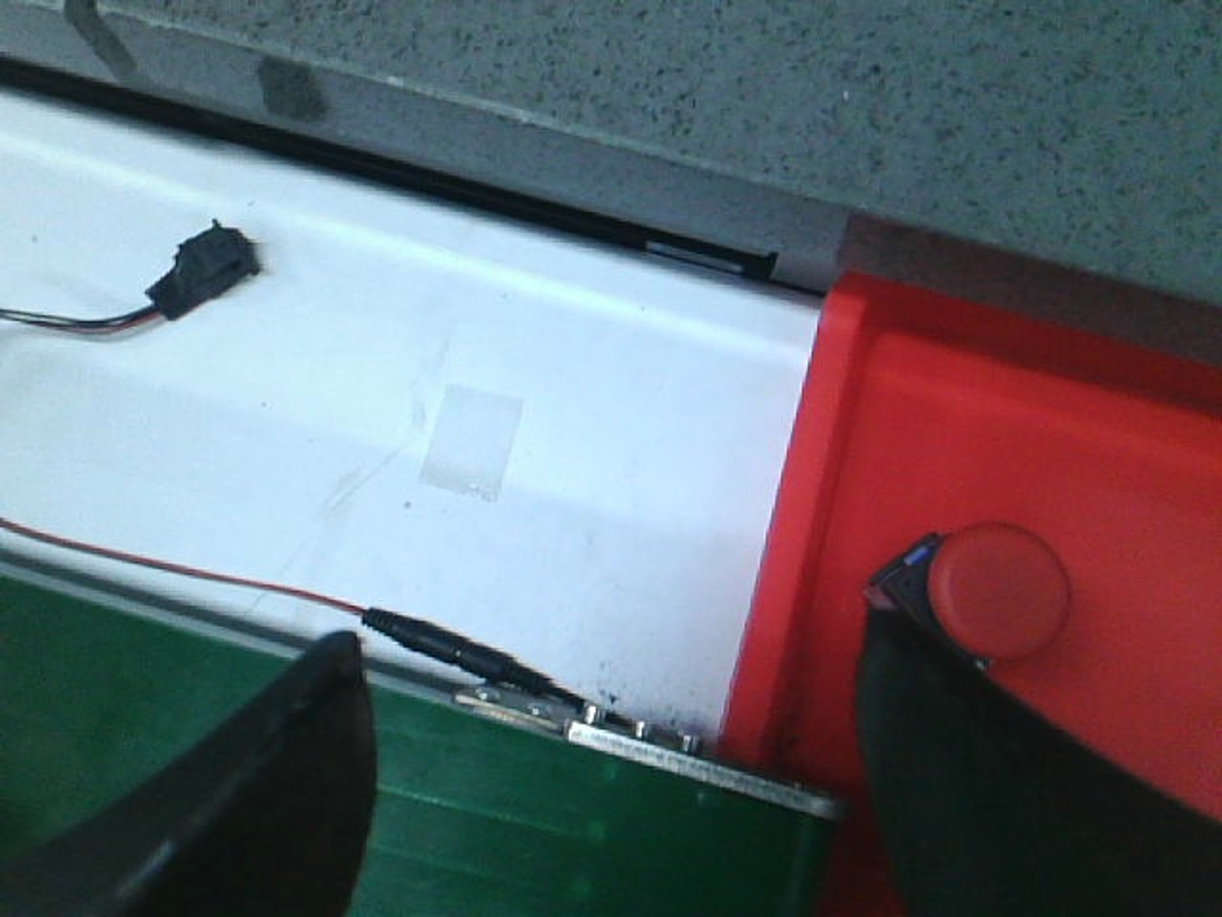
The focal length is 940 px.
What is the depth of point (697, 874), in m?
0.251
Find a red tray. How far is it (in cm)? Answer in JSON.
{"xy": [951, 415], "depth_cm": 34.7}
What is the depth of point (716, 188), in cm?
28.1
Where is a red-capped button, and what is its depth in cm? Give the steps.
Location: (999, 583)
Edges: (977, 524), (1022, 656)
Size in the image = sqrt((1022 - 977)^2 + (656 - 524)^2) = 139 px
True size ≈ 3.7 cm
Distance from the camera = focal length * true size / size in the image = 940 * 3.7 / 139 = 25.0 cm
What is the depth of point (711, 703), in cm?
32.2
